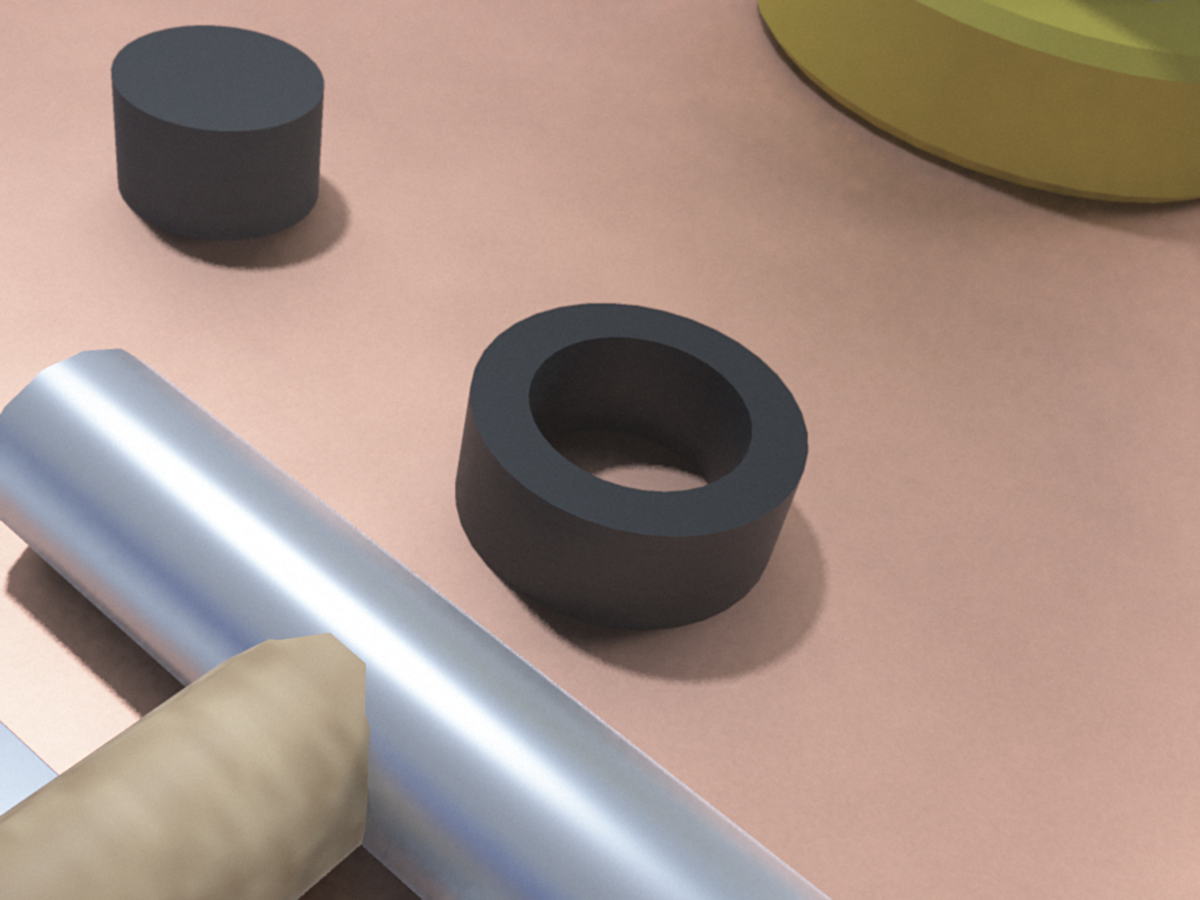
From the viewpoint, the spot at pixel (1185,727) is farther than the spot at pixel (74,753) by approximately 3.4 cm.
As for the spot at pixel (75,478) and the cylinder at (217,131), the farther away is the cylinder at (217,131).
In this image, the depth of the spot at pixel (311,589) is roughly 15.4 cm.
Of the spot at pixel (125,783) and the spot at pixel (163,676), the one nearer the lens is the spot at pixel (125,783).
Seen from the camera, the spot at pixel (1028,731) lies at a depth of 19.2 cm.
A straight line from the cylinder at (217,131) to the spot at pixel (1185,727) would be 17.1 cm long.
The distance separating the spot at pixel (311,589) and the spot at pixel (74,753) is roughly 3.7 cm.
